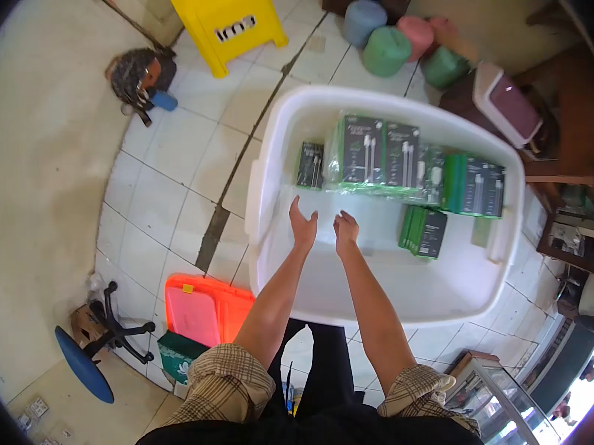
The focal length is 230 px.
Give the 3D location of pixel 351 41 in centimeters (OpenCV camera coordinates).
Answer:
(23.4, -76.4, 71.6)

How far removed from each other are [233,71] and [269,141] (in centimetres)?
62.4

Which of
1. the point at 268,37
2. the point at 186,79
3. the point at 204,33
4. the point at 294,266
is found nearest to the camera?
the point at 294,266

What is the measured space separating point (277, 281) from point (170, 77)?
3.363ft

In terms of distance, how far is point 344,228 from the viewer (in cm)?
50.8

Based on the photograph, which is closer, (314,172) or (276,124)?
(276,124)

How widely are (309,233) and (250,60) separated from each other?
0.785m

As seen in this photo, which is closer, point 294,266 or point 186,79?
point 294,266

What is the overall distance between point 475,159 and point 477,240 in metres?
0.270

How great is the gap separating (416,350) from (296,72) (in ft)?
4.783

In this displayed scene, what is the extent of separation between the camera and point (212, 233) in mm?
884

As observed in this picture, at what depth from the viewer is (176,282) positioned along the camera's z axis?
35.42 inches

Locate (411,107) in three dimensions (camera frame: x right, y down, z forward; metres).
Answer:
(0.292, -0.289, 0.472)

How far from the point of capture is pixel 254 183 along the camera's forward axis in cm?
44.0

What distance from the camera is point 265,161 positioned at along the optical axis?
437mm

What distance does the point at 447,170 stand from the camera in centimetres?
53.2

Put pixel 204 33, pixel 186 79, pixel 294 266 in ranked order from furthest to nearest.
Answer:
pixel 186 79 → pixel 204 33 → pixel 294 266

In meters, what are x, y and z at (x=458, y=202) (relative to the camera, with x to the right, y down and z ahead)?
(0.431, -0.048, 0.494)

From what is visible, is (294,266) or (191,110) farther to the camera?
(191,110)

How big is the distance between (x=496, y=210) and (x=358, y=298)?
0.497m

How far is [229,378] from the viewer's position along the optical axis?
19.9 centimetres

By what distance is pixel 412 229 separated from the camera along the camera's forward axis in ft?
2.341

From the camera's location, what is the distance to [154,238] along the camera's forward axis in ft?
2.915
